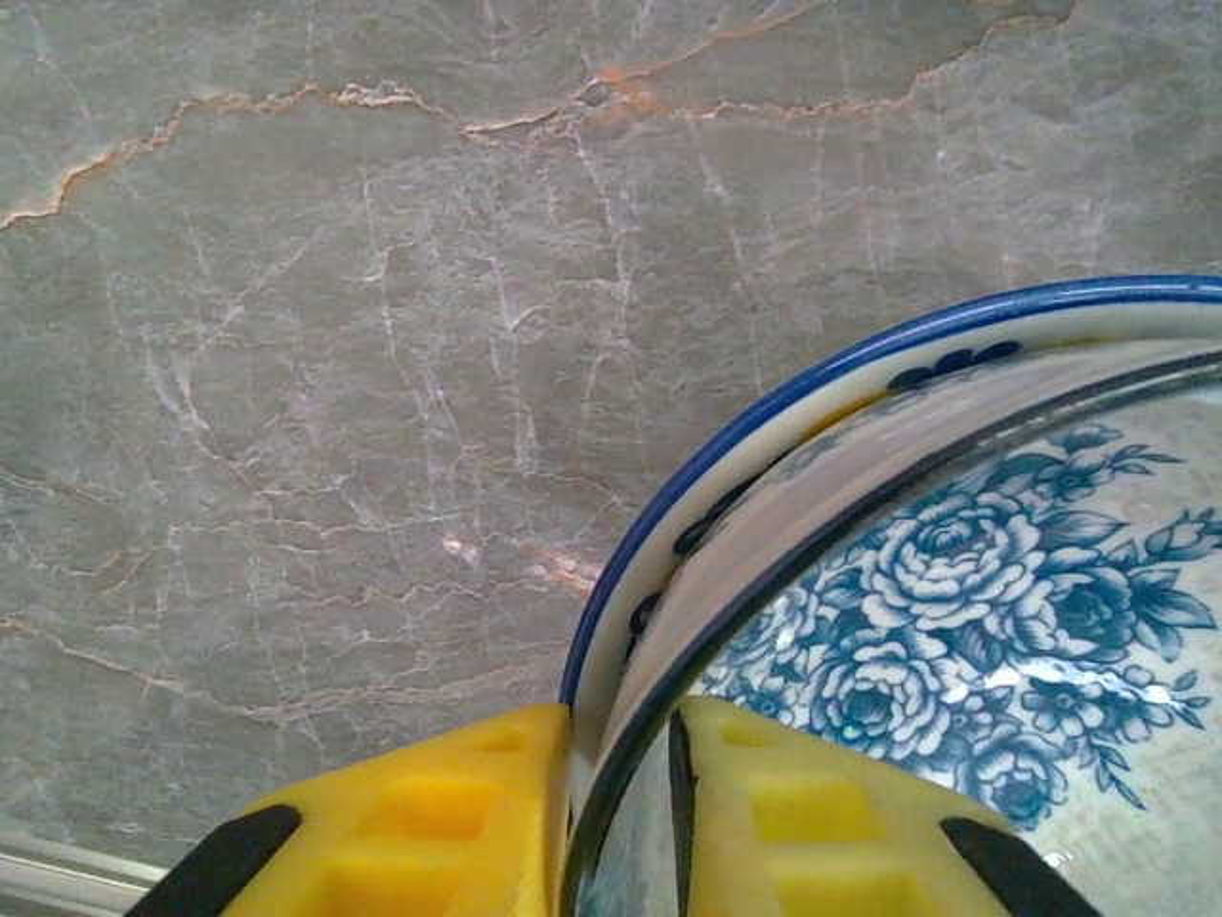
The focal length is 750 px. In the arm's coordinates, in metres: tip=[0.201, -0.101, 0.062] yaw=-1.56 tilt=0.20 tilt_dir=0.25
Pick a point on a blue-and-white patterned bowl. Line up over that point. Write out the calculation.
Blue-and-white patterned bowl: at (999, 629)
Where the gripper would land: (611, 735)
Gap right in the image ≈ 0.061 m
Gap up in the image ≈ -0.002 m
Image right, in the arm's axes = (cos(yaw), sin(yaw)) = (cos(-1.56), sin(-1.56)) = (0.011, -1.000)
Image up, in the arm's axes = (-sin(yaw), cos(yaw)) = (1.000, 0.011)
Move = gap right · image right + gap up · image up = 0.061 · (0.011, -1.000) + (-0.002) · (1.000, 0.011) = (-0.001, -0.061) m
Target = tip + move = (0.201, -0.101) + (-0.001, -0.061) = (0.200, -0.162) m
Length of the move = √((-0.001)² + (-0.061)²) = 0.061 m
Already lined up (within 0.02 m)? 0.061 ≥ 0.02, so no
